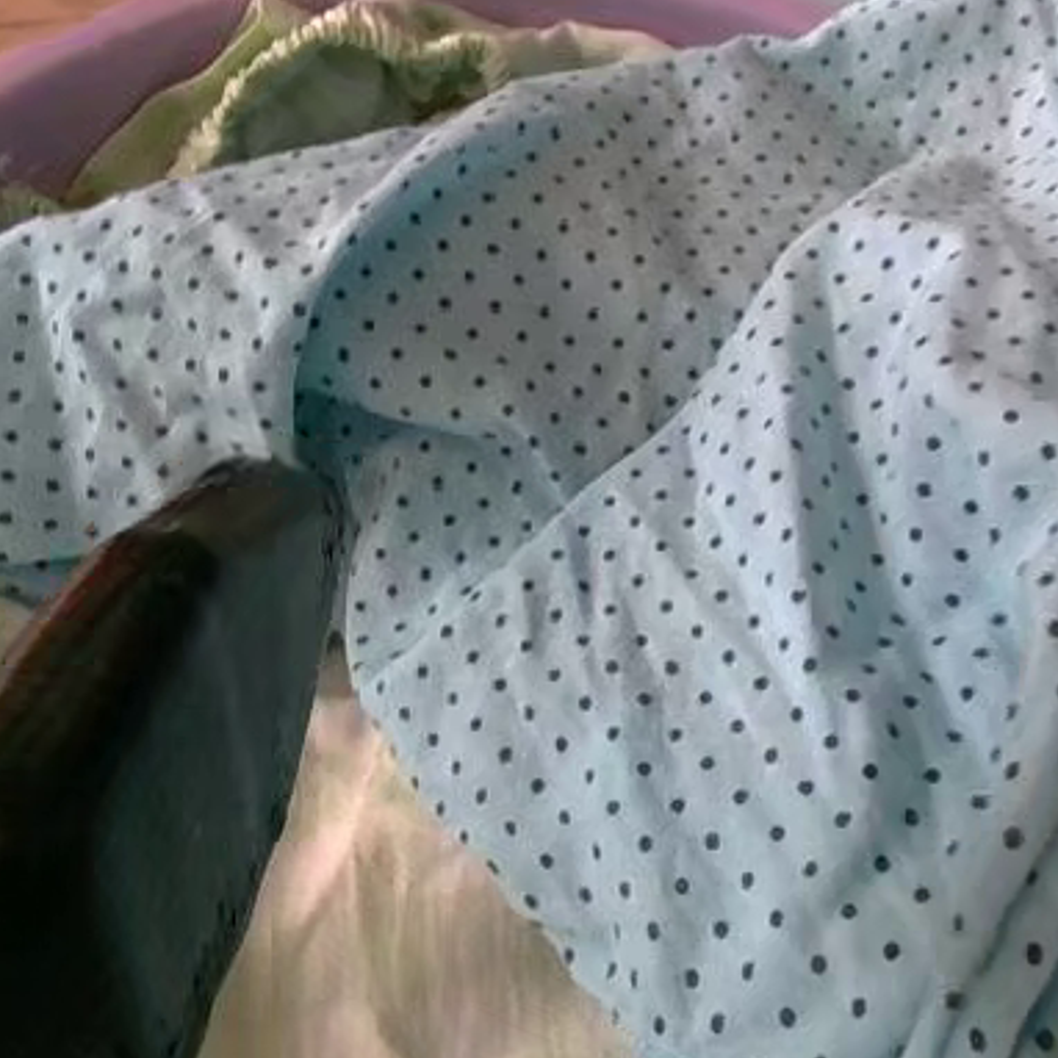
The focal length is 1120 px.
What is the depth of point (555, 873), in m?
0.147
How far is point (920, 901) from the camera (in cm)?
13.0
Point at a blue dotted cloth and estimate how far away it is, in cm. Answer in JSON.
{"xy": [793, 474], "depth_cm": 16.2}
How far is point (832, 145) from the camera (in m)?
0.215
